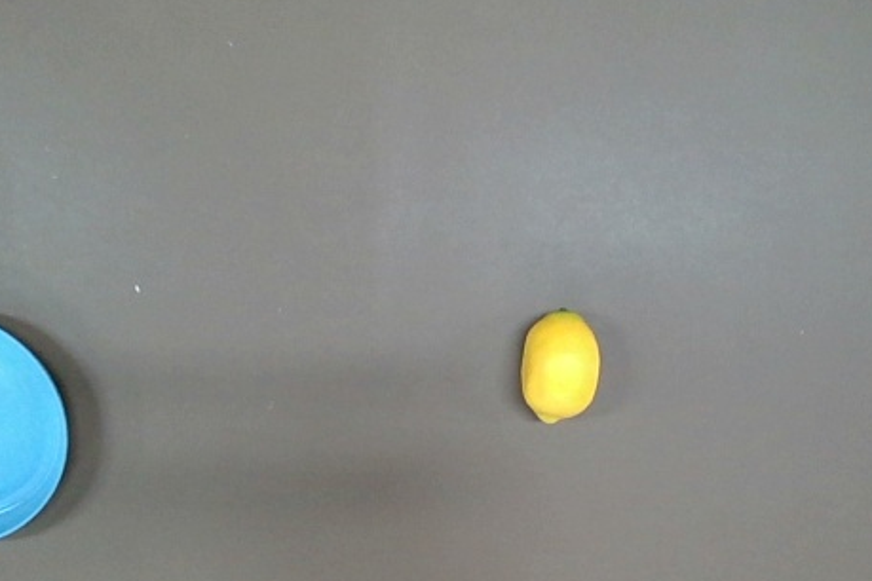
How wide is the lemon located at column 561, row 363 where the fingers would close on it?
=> The lemon located at column 561, row 363: about 6.2 centimeters.
